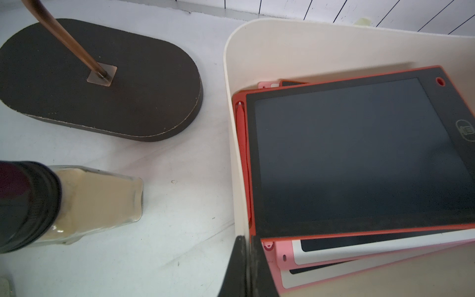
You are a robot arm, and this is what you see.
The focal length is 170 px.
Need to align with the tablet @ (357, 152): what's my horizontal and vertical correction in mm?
right by 96, then up by 22
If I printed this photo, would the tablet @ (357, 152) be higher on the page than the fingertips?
yes
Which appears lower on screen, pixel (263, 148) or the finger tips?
the finger tips
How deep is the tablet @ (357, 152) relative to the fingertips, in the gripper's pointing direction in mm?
62
